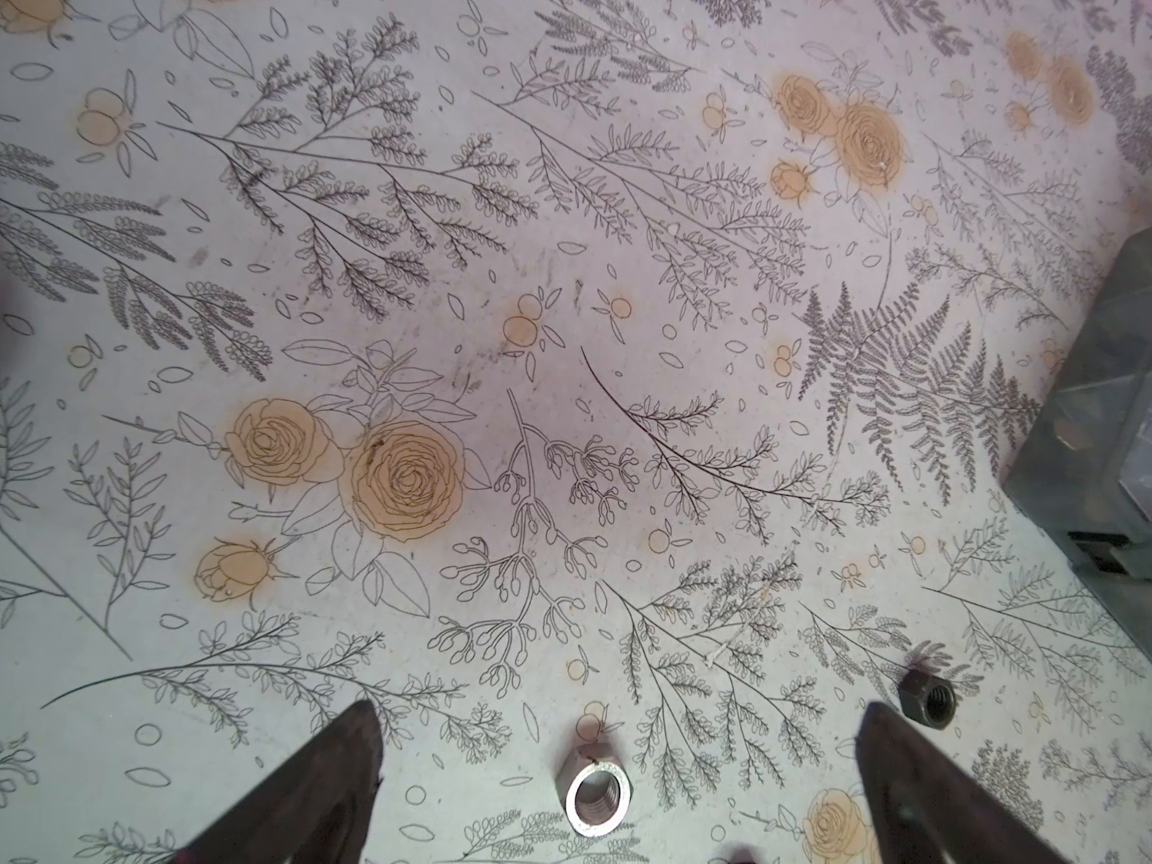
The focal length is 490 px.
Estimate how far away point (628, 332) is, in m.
0.20
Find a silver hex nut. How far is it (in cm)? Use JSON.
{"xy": [597, 792], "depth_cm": 17.4}
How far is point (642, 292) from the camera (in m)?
0.20
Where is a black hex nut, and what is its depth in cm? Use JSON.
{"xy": [927, 701], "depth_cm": 22.6}
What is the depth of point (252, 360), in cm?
16.1
